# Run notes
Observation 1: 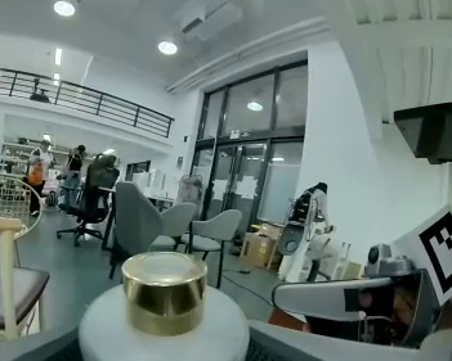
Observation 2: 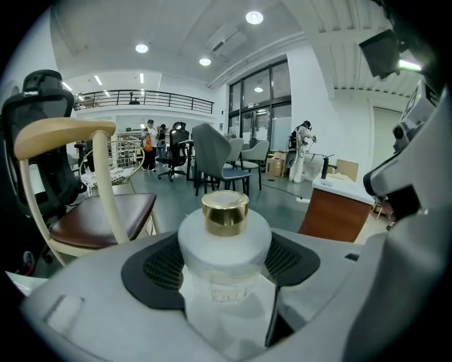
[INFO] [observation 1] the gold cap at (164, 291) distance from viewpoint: 4 cm
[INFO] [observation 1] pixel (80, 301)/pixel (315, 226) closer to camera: pixel (80, 301)
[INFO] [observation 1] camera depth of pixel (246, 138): 506 cm
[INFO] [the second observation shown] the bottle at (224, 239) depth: 5 cm
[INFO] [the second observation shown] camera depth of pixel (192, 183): 195 cm
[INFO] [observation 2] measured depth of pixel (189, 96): 473 cm
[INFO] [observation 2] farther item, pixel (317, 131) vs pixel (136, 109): pixel (136, 109)
